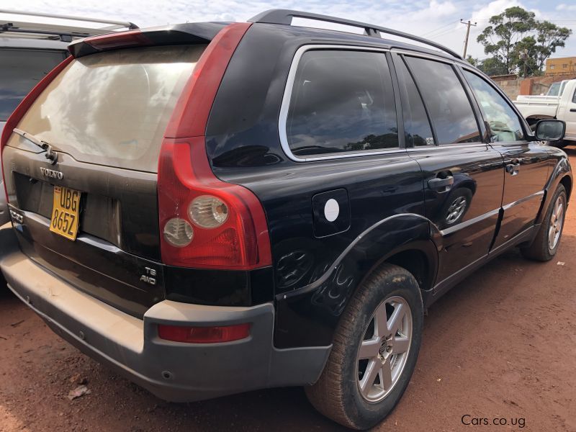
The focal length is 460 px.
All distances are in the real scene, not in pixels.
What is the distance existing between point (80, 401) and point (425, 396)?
5.97 feet

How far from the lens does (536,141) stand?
156 inches

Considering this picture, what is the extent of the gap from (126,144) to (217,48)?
51cm

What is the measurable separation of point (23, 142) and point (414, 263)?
7.03 feet

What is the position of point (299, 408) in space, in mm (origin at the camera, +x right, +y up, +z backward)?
(58, -994, -2365)

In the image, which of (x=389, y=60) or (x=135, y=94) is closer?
(x=135, y=94)

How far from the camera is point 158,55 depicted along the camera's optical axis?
1.92 metres

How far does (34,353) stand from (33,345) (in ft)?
0.34

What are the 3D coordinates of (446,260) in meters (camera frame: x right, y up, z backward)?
(0.93, -0.26, -2.69)

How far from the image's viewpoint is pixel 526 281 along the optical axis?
4113mm

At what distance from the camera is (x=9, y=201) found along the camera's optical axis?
2455 mm

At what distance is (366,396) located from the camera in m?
2.18

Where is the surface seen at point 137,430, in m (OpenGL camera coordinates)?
(-0.71, -1.01, -2.16)

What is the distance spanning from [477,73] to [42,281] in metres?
3.18

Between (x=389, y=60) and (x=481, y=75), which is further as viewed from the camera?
(x=481, y=75)

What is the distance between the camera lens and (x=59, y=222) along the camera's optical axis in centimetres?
206

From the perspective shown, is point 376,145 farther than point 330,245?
Yes

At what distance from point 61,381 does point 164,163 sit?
5.41 ft

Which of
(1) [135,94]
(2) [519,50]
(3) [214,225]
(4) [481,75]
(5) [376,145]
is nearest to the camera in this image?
(3) [214,225]

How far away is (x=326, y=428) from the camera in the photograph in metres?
2.23

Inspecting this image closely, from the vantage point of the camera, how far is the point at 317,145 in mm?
1962

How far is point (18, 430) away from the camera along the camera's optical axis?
2131 mm

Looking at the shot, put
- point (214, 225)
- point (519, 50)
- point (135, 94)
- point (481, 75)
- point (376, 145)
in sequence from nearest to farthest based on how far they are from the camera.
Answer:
point (214, 225) → point (135, 94) → point (376, 145) → point (481, 75) → point (519, 50)
